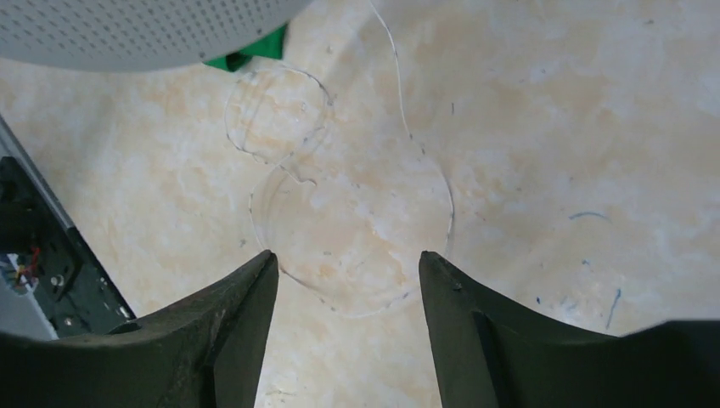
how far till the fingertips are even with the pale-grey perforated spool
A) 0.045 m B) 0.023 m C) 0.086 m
C
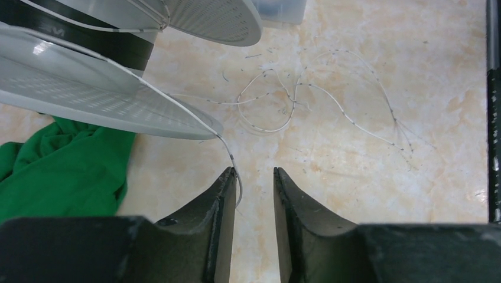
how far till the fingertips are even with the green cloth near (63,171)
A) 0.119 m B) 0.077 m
B
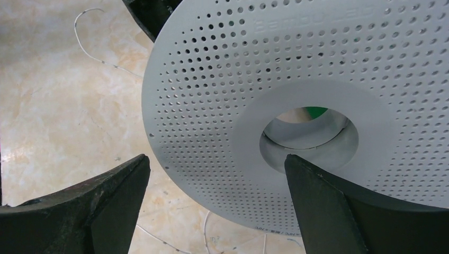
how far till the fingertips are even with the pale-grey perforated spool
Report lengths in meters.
0.012 m.
